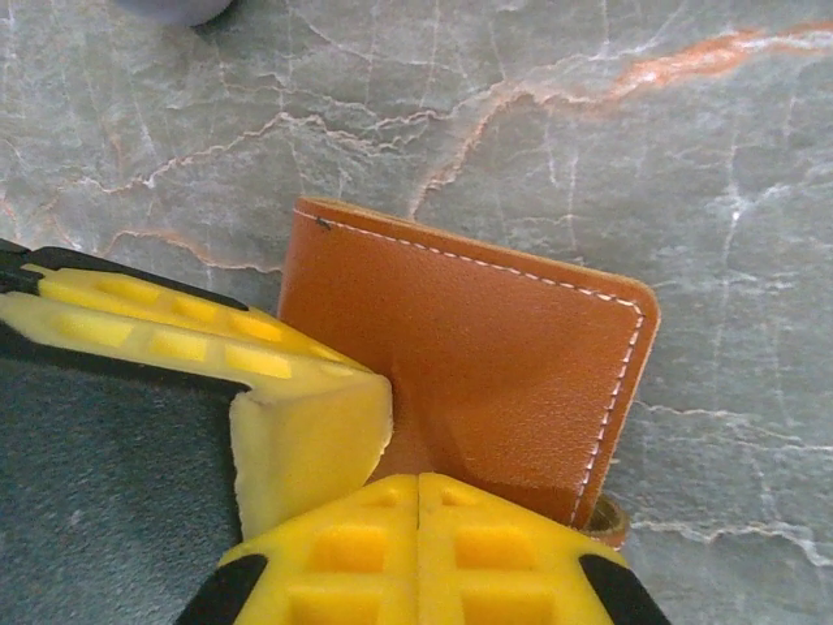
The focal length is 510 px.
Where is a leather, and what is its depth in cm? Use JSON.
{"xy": [510, 352], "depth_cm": 9.0}
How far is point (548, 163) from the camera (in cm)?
9.7
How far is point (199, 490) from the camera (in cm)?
6.7
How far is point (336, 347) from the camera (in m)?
0.108
